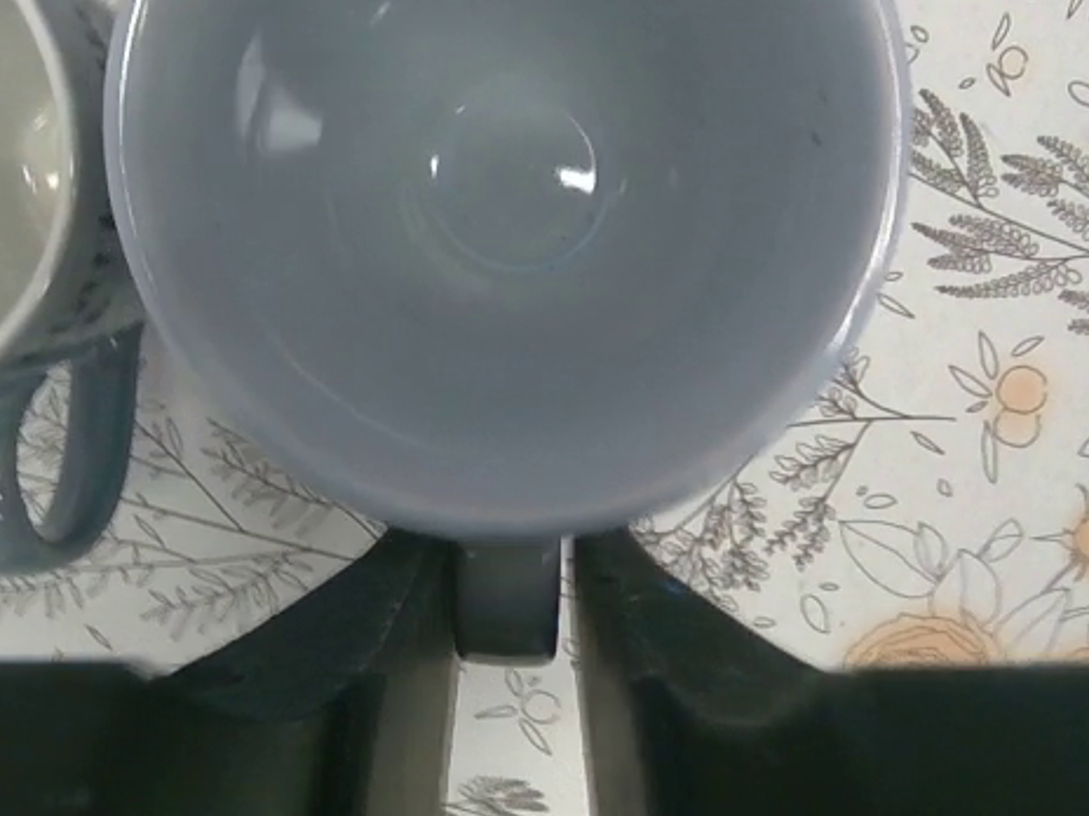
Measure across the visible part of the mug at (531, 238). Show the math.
True size ≈ 8.1 cm
Edges: (125, 238), (893, 238)
Size in the image = 893 - 125 = 768 px
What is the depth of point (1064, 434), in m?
0.195
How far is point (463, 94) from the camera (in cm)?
13.4
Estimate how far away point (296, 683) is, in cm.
7.1
